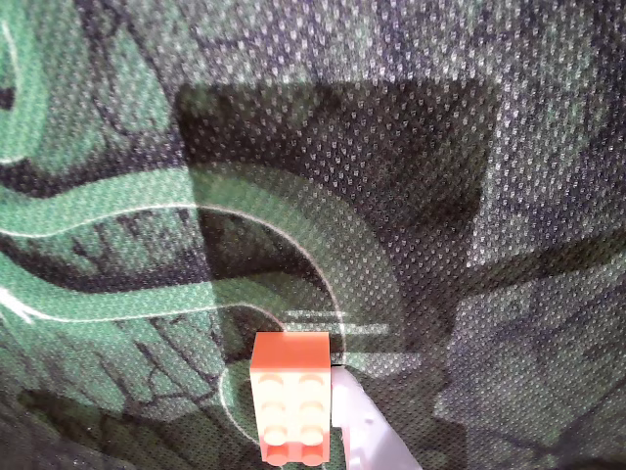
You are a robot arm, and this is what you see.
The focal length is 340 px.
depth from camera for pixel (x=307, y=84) 2.3 inches
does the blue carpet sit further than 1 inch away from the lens not in view
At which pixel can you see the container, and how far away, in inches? no container in view
